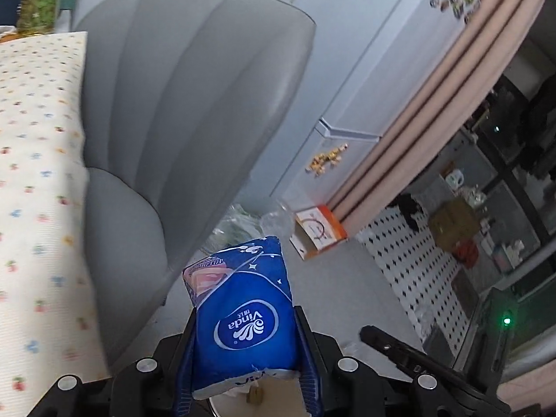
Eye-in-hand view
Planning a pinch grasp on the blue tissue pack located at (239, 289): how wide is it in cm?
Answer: 3.9 centimeters.
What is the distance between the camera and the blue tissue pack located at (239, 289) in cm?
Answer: 10.8 centimeters.
